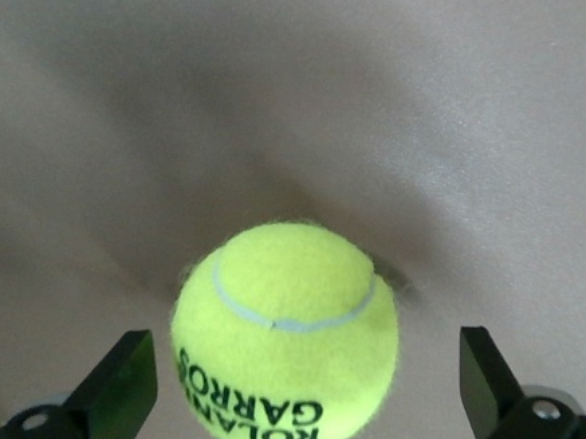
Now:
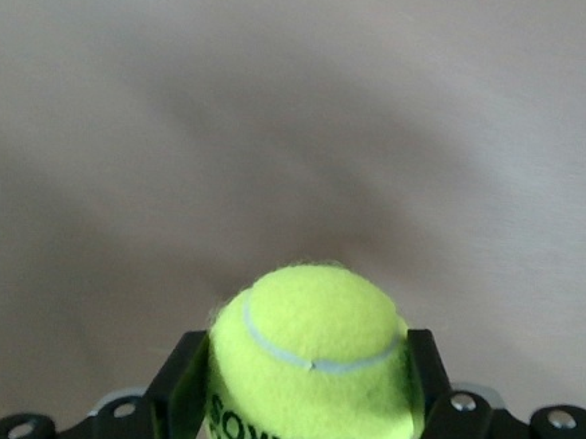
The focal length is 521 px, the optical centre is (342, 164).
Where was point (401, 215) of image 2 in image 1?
[214, 26]
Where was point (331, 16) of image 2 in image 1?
out of view
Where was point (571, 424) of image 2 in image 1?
on the gripper
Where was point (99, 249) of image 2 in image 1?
out of view
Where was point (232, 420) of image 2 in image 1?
moved
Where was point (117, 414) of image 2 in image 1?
on the gripper
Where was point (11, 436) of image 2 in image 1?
on the gripper
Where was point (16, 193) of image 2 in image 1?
out of view
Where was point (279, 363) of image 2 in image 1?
moved
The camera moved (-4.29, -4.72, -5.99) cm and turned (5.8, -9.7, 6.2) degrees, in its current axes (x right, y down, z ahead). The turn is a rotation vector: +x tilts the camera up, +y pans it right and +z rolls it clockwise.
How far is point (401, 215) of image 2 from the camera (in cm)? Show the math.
Same point in image 1: (214, 26)
Lens distortion: small
Corrected for the turn = (214, 26) rotated by (-5.8, 9.7, -6.2) degrees = (296, 93)
Parallax in y = 93 - 215 = -122 px
Pixels from centre = 93 - 164 = -71 px
Depth = (focal length × move down - pixels from centre × move ahead) / parallax = (521 × (-4.72) - (-71) × (-5.99)) / (-122) = (-2459.12 - 425.29) / (-122) = -2884.41 / (-122) = 23.6 cm
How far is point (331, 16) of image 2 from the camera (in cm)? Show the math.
Same point in image 1: out of view, so can't triangulate
Depth by eye ≈ 23.7 cm
